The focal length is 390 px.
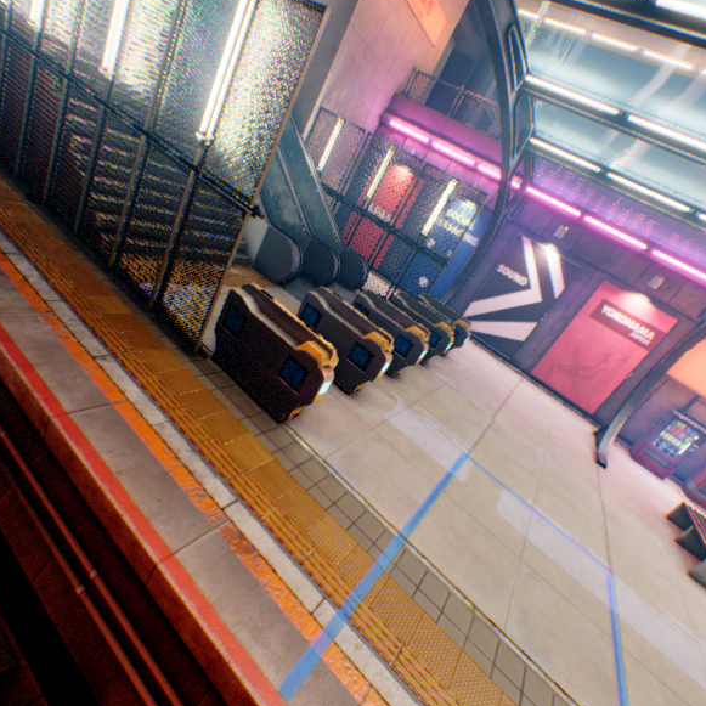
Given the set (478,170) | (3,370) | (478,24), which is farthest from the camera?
(478,24)

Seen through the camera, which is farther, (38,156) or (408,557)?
(38,156)

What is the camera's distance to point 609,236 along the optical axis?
42.7ft

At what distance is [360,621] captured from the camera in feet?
12.7

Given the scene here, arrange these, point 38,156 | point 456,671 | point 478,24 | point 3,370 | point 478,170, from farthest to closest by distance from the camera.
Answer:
point 478,24 > point 478,170 > point 38,156 > point 3,370 > point 456,671

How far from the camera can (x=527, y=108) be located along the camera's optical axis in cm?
976

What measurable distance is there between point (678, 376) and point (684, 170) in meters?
24.4

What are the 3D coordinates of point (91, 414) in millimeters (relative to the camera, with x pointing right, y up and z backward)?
(-2936, -695, -4428)

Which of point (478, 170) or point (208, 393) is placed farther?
point (478, 170)

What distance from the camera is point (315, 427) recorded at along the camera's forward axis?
20.3 ft

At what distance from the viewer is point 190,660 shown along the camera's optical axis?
11.2 ft

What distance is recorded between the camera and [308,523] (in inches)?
180

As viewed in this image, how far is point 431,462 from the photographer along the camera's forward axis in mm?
6958

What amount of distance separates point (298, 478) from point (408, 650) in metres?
2.21

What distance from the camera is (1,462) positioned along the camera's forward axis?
435 cm

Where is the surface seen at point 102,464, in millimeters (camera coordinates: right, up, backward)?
(-2536, -1132, -3993)

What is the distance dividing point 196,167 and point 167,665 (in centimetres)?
605

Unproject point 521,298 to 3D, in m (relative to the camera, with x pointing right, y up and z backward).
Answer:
(6.74, 2.19, -15.37)

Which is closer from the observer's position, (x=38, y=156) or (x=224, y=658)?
(x=224, y=658)

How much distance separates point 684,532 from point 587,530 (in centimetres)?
360

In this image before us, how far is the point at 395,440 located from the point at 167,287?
15.3 feet

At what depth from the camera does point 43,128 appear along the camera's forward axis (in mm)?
8200

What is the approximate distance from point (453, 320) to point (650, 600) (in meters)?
8.12
